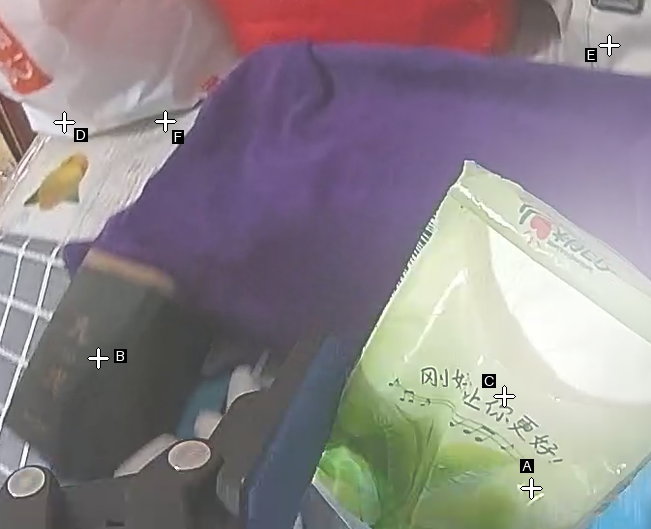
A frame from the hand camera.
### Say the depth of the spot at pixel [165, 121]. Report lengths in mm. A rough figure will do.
About 508 mm.

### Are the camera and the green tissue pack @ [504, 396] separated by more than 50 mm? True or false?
True.

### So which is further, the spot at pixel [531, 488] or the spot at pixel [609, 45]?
The spot at pixel [609, 45].

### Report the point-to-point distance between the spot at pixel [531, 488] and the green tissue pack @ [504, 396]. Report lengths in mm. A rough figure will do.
About 17 mm.

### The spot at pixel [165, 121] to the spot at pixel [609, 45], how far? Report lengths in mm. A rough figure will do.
About 371 mm.

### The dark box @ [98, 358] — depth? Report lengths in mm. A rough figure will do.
About 295 mm.

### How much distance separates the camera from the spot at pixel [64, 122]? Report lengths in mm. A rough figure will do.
About 516 mm.

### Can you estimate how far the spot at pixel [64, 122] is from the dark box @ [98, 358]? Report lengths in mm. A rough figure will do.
About 309 mm.

